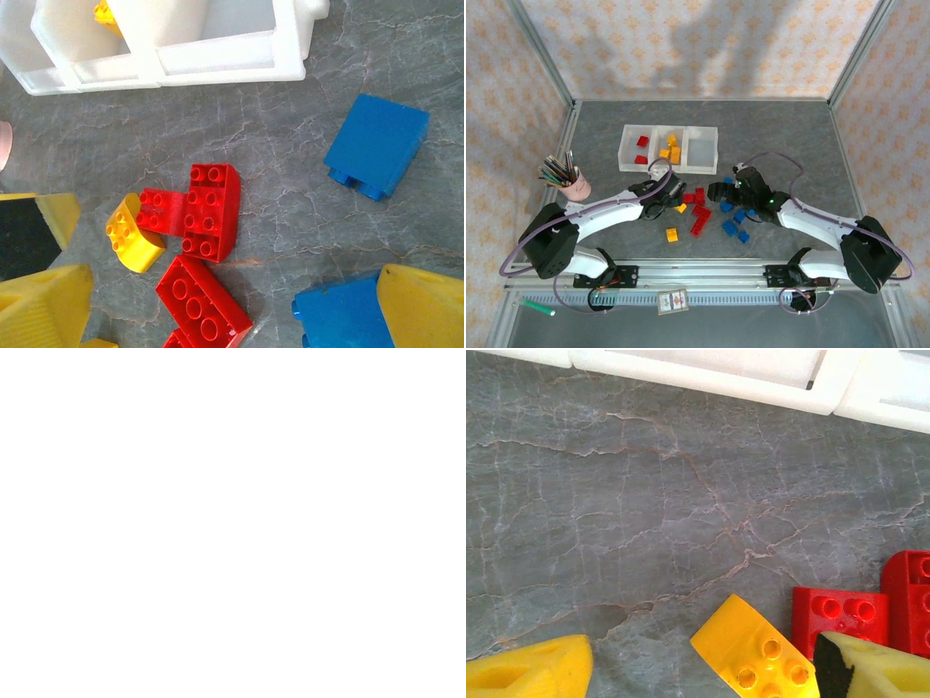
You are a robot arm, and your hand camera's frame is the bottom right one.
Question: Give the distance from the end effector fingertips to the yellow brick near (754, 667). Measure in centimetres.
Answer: 5

